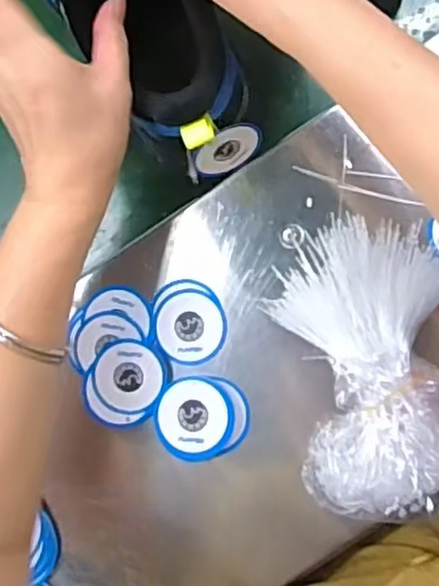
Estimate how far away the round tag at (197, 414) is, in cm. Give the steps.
Opposite edges: (193, 377), (193, 462)
True size: about 5.4 cm
Apparent size = 462 - 377 = 85 px
Focal length: about 670 px
Distance = focal length * true size / apparent size = 670 * 5.4 / 85 = 42.6 cm
